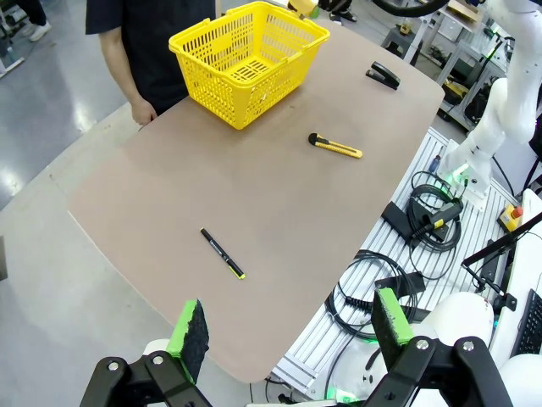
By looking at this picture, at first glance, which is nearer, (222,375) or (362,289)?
(362,289)

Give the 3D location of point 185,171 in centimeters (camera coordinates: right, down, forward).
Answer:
(-19.4, -7.9, 68.6)

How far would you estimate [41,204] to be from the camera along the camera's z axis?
1.514 metres

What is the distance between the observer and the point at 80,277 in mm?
1365

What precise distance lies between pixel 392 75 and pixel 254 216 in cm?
68.7

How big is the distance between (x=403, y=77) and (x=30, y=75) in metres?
2.988

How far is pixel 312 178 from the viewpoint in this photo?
720 millimetres

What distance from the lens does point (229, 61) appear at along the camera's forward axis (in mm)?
829

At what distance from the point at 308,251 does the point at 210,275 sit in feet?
0.682

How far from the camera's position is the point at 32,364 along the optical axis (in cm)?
109.6

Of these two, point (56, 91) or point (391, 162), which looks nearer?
point (391, 162)

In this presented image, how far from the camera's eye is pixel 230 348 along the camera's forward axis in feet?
1.723

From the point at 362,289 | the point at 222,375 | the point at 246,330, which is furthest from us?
the point at 222,375

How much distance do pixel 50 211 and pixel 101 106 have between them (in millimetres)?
872

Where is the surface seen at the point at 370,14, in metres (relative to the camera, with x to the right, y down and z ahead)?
(1.210, -2.281, 3.032)

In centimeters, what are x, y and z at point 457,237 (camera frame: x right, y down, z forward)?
(60.4, 10.2, 85.2)

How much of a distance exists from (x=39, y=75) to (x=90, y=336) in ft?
7.581

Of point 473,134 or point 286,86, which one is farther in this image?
point 473,134

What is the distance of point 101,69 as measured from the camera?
212.2 centimetres

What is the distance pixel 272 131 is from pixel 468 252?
28.87 inches

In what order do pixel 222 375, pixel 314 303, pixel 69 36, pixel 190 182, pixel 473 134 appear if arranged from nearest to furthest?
1. pixel 314 303
2. pixel 190 182
3. pixel 473 134
4. pixel 222 375
5. pixel 69 36

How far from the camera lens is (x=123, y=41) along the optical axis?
0.777m

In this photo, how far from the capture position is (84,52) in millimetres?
2214
